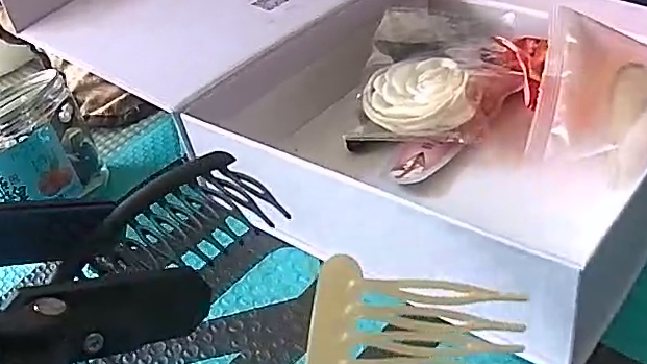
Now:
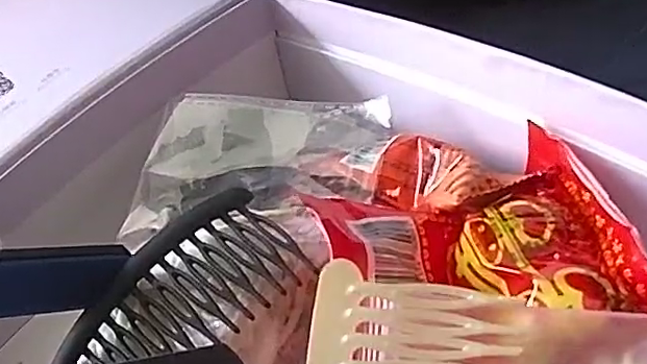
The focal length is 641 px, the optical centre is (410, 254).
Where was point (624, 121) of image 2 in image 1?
[628, 15]
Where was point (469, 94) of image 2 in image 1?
[549, 14]
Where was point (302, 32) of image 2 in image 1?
out of view
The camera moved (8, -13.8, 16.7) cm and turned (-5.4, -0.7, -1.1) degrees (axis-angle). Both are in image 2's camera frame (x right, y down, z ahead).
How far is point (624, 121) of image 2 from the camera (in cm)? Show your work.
In image 1: (628, 15)
Lens distortion: too large to triangulate
Depth ≈ 17.4 cm
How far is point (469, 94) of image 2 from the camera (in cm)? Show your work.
In image 1: (549, 14)
Lens distortion: too large to triangulate
Depth ≈ 20.8 cm
